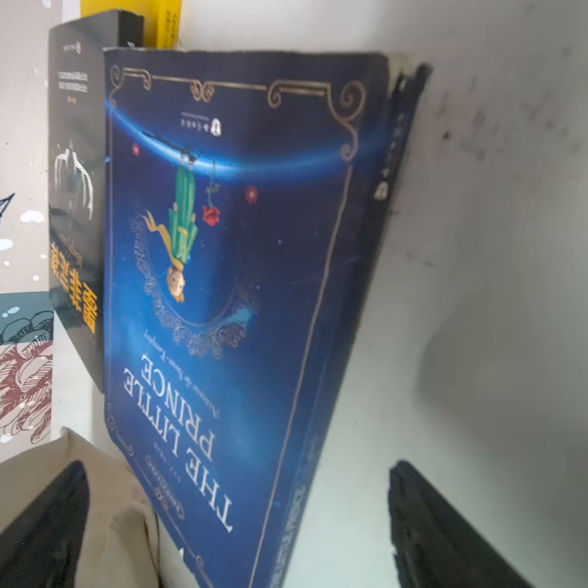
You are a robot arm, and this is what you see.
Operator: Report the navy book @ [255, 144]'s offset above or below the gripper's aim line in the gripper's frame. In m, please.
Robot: The up/down offset of the navy book @ [255, 144] from the tool axis, in the end effector's frame, is 0.067 m up.
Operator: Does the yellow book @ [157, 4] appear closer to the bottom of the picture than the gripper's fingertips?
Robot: No.
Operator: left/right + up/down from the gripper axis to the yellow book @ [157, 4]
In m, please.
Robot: In gripper coordinates, pointing the fingers straight at the yellow book @ [157, 4] calls for a shift of 0.046 m to the left and 0.114 m up.
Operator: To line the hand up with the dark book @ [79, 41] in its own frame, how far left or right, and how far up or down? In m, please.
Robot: To line the gripper up with the dark book @ [79, 41] in its own frame, it should move 0.099 m to the left and 0.099 m up.
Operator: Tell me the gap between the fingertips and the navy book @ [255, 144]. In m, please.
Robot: Distance from the claw tips to the navy book @ [255, 144] is estimated at 0.089 m.
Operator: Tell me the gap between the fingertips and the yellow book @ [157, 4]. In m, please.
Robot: Distance from the claw tips to the yellow book @ [157, 4] is estimated at 0.215 m.
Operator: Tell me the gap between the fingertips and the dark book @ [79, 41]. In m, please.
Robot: Distance from the claw tips to the dark book @ [79, 41] is estimated at 0.243 m.
